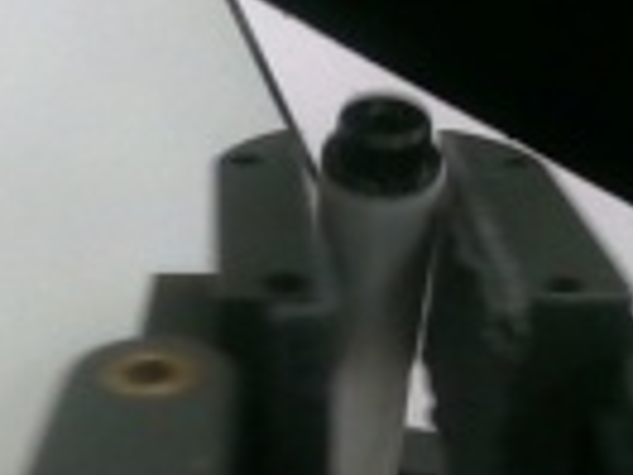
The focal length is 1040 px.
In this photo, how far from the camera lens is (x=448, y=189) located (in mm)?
107

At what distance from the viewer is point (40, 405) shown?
19.7 centimetres

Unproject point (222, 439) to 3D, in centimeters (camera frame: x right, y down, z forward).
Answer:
(-0.7, 1.4, 7.2)

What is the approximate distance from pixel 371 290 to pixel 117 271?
4.86 inches

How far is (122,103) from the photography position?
0.233 meters

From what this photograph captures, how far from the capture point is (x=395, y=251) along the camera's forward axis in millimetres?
104

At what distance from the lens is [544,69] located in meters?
0.741

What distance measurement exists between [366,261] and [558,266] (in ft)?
0.071

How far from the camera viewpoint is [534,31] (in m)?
0.731

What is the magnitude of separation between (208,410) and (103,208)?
15.2 centimetres

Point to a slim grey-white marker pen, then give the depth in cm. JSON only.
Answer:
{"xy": [381, 323], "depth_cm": 10.7}

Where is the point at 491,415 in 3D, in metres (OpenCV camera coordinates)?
(0.015, 0.015, 0.089)

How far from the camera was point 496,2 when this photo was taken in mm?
728

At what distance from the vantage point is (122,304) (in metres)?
0.217
